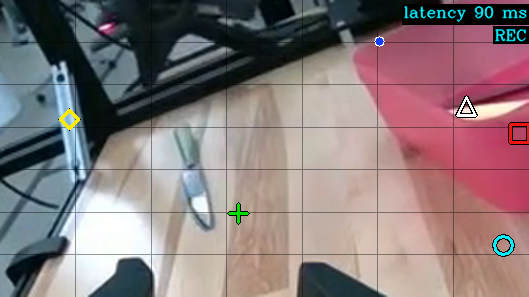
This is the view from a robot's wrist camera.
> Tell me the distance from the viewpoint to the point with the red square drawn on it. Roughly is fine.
36 cm.
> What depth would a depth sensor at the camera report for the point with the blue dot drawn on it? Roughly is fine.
52 cm.
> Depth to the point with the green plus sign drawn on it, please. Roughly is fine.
52 cm.
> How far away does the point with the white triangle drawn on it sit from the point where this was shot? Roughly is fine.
52 cm.
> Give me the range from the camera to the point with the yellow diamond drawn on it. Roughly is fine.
75 cm.
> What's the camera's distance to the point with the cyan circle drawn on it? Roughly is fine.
37 cm.
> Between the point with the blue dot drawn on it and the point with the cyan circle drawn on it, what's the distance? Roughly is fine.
20 cm.
